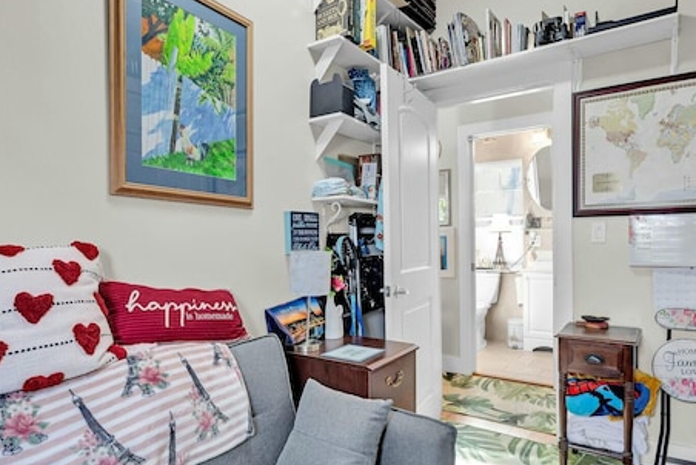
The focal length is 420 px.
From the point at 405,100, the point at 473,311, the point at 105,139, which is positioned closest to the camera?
the point at 105,139

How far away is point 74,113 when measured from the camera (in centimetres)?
137

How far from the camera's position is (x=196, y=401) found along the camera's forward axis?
1268 mm

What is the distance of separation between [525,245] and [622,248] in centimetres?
214

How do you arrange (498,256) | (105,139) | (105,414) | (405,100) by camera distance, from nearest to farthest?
(105,414), (105,139), (405,100), (498,256)

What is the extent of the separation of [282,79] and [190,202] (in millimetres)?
795

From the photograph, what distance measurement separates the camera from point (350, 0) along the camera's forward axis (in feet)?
7.12

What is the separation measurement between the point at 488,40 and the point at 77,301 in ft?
7.53

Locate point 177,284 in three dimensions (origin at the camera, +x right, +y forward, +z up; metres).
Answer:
(-0.61, 1.60, -0.19)

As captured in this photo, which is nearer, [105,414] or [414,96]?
[105,414]

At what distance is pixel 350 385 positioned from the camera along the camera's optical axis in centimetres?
166

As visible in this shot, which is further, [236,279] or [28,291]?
[236,279]

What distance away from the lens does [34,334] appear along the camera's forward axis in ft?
3.47

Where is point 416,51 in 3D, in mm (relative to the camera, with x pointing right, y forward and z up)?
(433, 2532, 1112)

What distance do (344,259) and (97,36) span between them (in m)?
1.39

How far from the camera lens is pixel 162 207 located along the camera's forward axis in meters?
1.57

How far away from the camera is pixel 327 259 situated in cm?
188

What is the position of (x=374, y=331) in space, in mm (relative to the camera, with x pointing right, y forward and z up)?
(166, 2385, -571)

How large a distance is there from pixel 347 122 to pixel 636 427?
2176 millimetres

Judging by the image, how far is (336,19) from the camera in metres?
2.15

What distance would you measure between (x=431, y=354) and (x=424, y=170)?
1.16 metres

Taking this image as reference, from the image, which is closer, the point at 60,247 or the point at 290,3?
the point at 60,247

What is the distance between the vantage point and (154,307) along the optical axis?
4.62 feet
